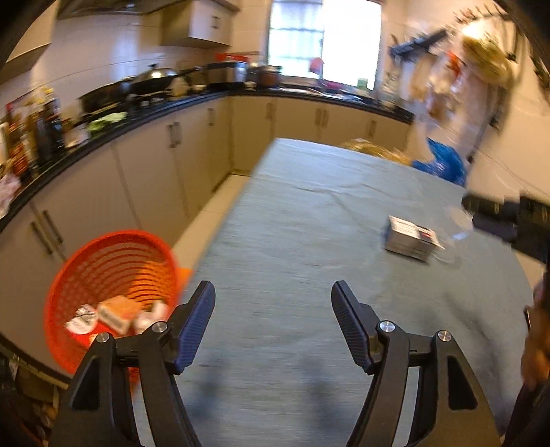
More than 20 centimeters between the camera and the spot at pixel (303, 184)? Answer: yes
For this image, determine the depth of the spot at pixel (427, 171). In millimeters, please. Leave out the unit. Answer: 699
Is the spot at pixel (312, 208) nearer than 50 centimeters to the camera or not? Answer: yes
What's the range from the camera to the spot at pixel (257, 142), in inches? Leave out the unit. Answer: 64
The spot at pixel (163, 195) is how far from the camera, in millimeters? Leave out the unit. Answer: 977
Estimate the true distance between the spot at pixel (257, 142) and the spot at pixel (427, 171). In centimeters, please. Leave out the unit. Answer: 130
